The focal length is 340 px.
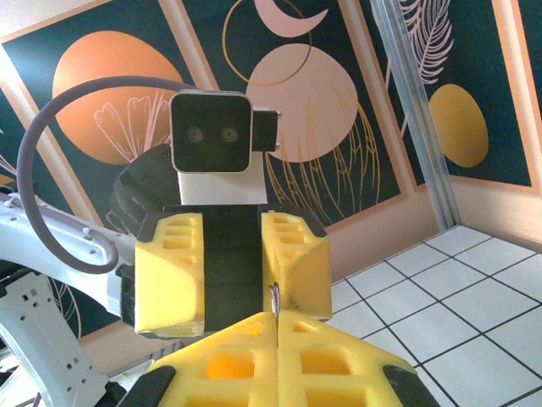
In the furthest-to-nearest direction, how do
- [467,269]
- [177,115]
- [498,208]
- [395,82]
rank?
[395,82] > [498,208] > [467,269] > [177,115]

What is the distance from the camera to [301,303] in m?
0.112

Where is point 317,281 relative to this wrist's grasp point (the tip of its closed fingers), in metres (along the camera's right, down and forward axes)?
(0.015, -0.007, 0.030)

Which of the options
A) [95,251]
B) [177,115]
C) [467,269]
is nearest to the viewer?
[177,115]

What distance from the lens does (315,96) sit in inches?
29.27

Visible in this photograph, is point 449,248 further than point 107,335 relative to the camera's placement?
No

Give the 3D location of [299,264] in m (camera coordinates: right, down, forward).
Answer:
(0.010, 0.019, 0.114)

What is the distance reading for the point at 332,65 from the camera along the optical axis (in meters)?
0.735

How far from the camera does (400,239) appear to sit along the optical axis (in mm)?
832

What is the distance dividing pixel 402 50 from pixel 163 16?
50.7 cm

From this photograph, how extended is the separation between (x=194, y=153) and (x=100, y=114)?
614 millimetres

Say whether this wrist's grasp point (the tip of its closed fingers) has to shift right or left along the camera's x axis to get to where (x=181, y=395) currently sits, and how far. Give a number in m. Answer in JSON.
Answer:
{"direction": "left", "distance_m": 0.017}

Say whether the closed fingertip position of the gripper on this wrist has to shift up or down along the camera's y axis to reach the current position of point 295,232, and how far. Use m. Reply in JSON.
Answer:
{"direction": "up", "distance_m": 0.023}

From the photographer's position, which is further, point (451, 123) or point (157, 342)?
point (157, 342)

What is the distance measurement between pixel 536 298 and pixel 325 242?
53.5cm

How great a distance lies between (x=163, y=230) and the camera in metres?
0.140

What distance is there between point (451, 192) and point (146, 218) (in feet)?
2.659

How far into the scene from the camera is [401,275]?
0.688 m

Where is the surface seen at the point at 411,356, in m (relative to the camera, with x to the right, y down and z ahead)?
(0.208, 0.221, 0.492)

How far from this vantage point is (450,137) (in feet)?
2.381

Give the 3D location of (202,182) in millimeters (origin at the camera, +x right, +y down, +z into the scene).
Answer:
(-38, -14, 189)

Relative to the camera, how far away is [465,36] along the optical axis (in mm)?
572

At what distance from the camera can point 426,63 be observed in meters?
0.695

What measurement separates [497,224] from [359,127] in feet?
1.166

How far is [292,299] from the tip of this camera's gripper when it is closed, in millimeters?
16

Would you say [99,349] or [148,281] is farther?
[99,349]
